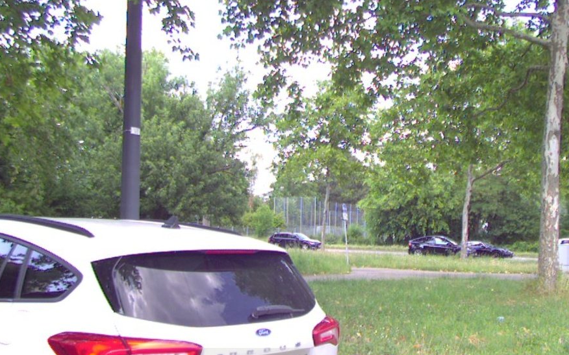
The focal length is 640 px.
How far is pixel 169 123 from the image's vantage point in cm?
2631

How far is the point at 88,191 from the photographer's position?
26.4m

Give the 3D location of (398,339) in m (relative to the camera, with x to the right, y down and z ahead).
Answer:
(1.38, 1.87, 7.64)

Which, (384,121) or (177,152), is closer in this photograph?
(177,152)

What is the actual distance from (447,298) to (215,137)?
17.6 meters

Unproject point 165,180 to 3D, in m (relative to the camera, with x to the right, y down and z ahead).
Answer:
(-4.56, 0.14, 24.90)

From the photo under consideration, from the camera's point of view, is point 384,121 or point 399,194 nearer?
point 384,121

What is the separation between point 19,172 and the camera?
76.7 ft

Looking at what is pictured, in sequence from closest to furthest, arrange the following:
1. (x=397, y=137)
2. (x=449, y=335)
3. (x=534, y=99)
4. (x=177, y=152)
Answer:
(x=449, y=335) → (x=534, y=99) → (x=177, y=152) → (x=397, y=137)

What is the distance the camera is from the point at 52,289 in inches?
122

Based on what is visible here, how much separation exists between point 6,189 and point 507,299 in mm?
16612

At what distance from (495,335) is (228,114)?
2219 cm

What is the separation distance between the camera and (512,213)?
203 feet

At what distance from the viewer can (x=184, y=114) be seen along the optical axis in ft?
94.4

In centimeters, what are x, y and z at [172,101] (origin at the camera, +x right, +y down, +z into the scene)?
(-477, -308, 2785)

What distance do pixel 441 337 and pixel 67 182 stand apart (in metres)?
16.5

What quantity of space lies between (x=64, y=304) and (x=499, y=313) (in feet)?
27.5

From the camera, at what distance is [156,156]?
26.5 m

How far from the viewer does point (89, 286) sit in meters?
2.88

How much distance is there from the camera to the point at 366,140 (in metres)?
44.0

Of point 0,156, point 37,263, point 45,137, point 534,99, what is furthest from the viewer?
point 0,156

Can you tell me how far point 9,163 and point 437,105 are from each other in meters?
15.1

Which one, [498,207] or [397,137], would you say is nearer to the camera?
[397,137]
